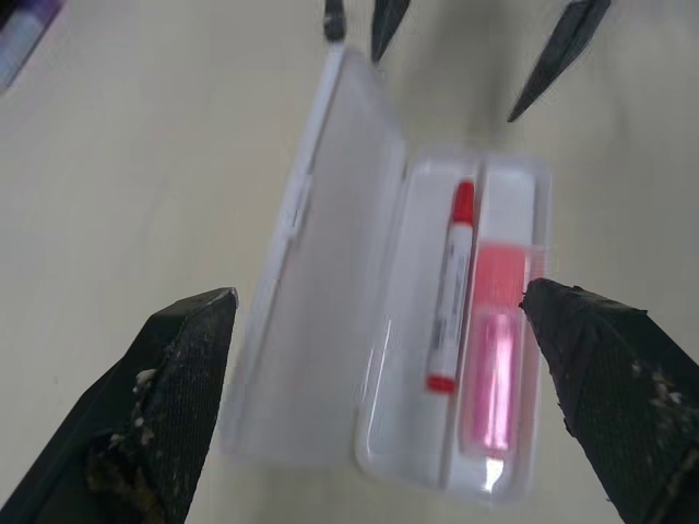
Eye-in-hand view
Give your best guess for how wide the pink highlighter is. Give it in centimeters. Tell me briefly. Looks like 2.6 cm.
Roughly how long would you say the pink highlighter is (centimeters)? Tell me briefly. Around 10.8 cm long.
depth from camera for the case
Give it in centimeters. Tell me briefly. 23.5 cm from the camera.
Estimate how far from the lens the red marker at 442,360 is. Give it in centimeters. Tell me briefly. Estimated at 22.2 cm.
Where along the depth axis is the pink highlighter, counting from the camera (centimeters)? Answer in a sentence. It's about 21.6 cm away.
